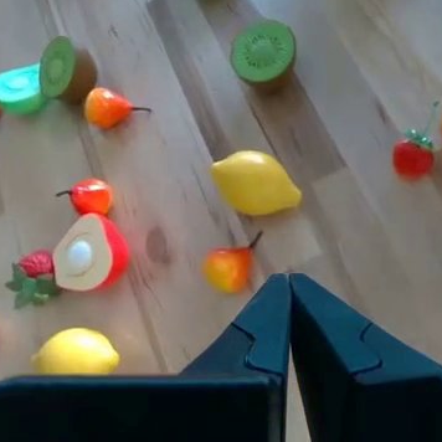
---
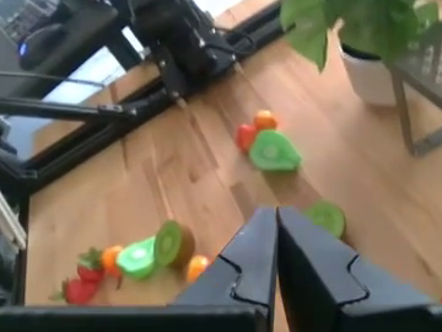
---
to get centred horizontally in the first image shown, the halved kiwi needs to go right.
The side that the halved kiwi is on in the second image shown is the right.
